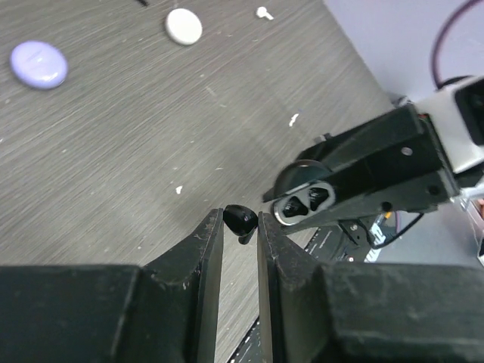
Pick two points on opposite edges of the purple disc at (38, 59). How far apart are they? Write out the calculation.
Real span ≈ 4.7 cm
Edges: (38, 41), (38, 88)
Apparent span = 88 - 41 = 47 px
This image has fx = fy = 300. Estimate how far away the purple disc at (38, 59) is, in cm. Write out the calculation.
Distance = focal length × real span / apparent span = 300 × 4.7 / 47 = 30.0 cm
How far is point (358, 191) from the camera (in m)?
0.24
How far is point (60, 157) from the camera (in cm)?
30.8
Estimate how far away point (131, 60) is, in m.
0.37
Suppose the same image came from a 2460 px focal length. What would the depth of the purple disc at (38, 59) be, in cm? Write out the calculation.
Distance = focal length × real span / apparent span = 2460 × 4.7 / 47 = 246.0 cm
